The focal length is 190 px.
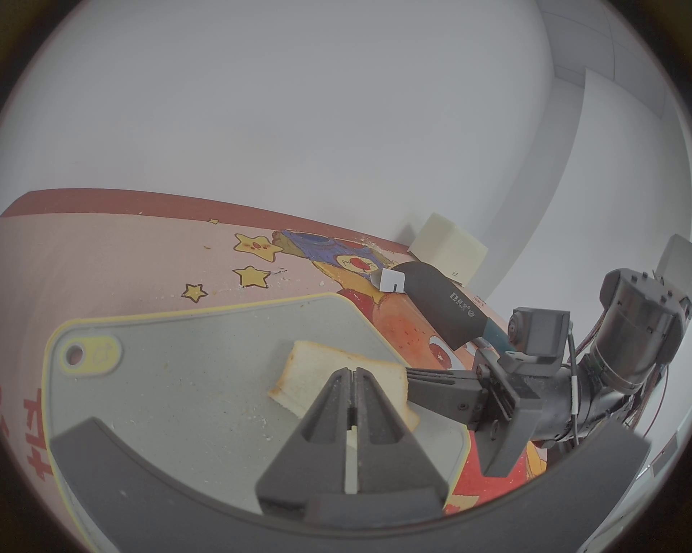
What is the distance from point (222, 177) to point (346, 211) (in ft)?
0.952

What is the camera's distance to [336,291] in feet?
0.718

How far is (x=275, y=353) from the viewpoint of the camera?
117 millimetres

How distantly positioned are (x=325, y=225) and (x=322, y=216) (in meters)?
0.024

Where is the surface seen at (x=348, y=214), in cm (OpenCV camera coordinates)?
(1.1, -15.5, 46.9)

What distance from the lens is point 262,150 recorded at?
0.912 feet

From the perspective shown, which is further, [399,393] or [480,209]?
[480,209]

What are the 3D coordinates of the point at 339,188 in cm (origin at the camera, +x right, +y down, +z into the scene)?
(-1.1, -19.8, 40.9)

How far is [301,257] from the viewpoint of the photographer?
25.0 centimetres

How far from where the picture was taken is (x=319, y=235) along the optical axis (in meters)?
0.359

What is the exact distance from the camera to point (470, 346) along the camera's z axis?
0.824 feet

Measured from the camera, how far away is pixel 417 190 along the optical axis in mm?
546

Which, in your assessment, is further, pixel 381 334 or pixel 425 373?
pixel 381 334

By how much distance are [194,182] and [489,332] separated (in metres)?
0.483

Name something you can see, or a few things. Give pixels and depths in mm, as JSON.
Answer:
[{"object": "board", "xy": [181, 375], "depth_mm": 74}]

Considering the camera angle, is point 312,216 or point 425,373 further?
point 312,216

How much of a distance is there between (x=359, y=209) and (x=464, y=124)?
50.0 cm

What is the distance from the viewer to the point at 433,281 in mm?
256
